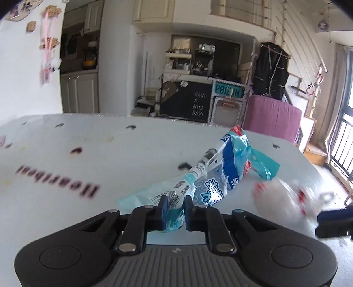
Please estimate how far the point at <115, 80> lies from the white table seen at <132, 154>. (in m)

1.909 meters

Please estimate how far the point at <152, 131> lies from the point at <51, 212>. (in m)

0.312 meters

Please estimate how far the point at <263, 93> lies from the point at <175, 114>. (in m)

1.136 meters

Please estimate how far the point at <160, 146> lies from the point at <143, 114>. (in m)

1.890 meters

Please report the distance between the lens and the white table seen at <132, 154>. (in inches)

12.4 inches

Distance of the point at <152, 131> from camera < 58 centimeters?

Yes

